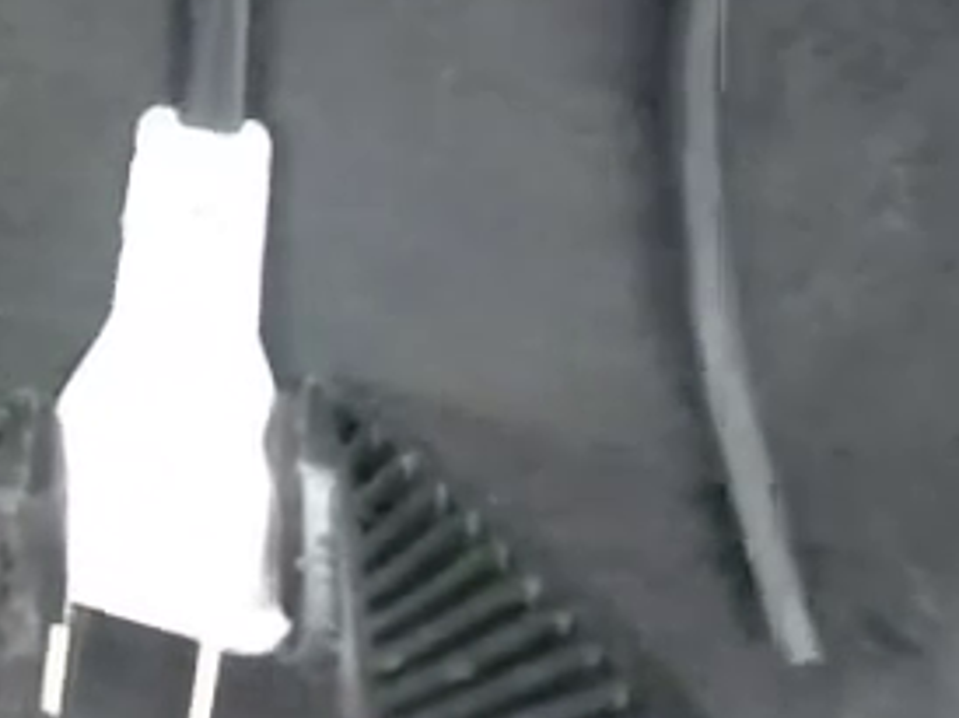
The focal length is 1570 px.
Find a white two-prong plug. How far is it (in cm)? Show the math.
Location: (166, 408)
Endpoints: (60, 431), (266, 442)
Apparent size = √((266 - 60)² + (442 - 431)²) = 206 px
Actual size ≈ 1.6 cm
Distance = focal length · actual size / apparent size = 1570 · 1.6 / 206 = 12.2 cm
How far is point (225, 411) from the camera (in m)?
0.121
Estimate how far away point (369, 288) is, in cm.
11.6
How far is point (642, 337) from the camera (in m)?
0.117
